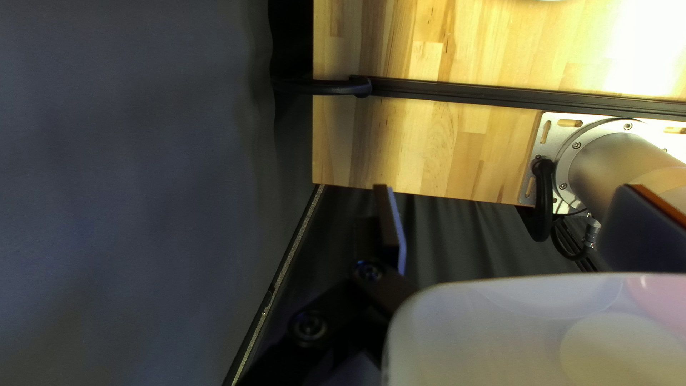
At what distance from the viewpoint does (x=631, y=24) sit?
1.334 ft

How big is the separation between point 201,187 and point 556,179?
1.444 feet

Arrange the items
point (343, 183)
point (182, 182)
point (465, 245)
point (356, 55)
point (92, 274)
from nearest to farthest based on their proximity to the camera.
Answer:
point (92, 274)
point (182, 182)
point (356, 55)
point (343, 183)
point (465, 245)

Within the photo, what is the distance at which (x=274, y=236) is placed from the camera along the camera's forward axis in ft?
2.271

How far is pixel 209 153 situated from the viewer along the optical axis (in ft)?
1.477

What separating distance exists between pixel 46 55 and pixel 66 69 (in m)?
0.016

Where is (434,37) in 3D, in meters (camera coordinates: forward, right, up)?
(0.440, 0.108, 0.190)

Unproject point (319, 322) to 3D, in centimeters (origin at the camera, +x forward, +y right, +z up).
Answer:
(9.2, -0.5, -3.0)

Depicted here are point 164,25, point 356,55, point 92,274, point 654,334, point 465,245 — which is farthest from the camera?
point 465,245

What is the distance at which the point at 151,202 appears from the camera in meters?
0.362

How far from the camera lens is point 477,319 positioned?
0.231 ft

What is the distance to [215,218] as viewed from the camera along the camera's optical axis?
480 millimetres

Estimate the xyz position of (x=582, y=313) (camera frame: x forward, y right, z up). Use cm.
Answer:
(7.0, 4.5, -2.1)

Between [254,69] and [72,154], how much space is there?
1.016 feet

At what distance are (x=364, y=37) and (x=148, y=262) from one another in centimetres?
34.3

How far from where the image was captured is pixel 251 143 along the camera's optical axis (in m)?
0.552

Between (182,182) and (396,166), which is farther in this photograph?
(396,166)

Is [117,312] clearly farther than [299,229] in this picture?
No

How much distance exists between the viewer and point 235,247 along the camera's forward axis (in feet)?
1.779

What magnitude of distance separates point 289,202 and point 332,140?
25.6 cm

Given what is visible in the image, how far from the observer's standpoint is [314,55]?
18.50 inches

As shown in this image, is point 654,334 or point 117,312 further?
point 117,312

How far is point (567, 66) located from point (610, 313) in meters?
0.454
